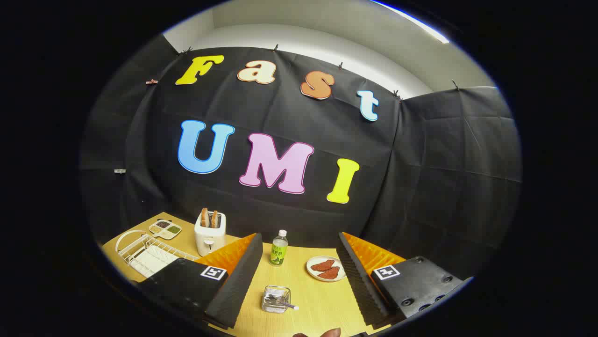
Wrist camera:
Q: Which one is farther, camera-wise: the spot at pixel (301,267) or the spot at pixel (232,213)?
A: The spot at pixel (232,213).
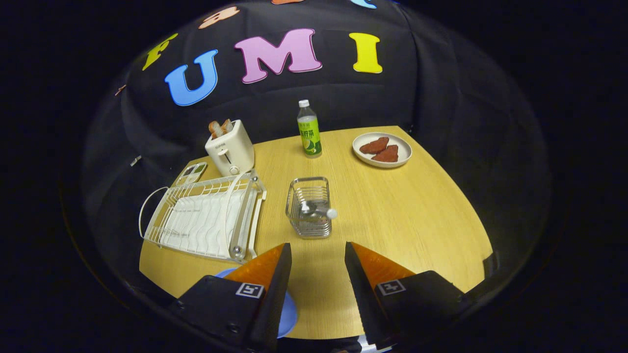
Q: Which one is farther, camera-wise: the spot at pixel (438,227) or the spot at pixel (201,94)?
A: The spot at pixel (201,94).
